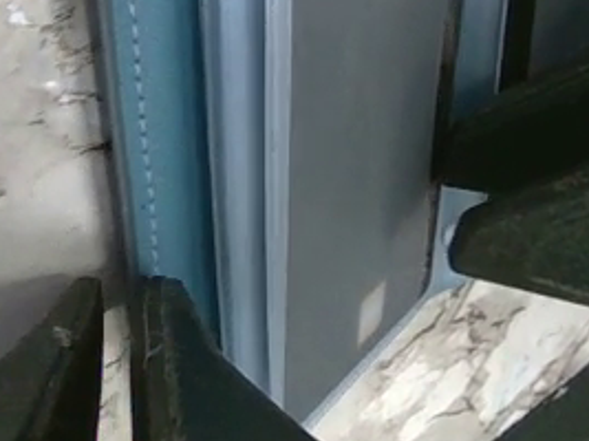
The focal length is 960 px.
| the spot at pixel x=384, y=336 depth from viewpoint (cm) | 19.7 |
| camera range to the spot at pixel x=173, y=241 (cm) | 14.6 |
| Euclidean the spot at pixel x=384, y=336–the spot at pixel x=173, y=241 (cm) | 6.6 |
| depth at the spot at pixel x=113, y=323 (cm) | 15.6 |
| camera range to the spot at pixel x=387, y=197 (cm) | 17.5 |
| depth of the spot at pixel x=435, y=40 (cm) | 16.7 |
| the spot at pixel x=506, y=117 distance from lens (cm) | 17.9 |
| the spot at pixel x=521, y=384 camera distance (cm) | 27.9 |
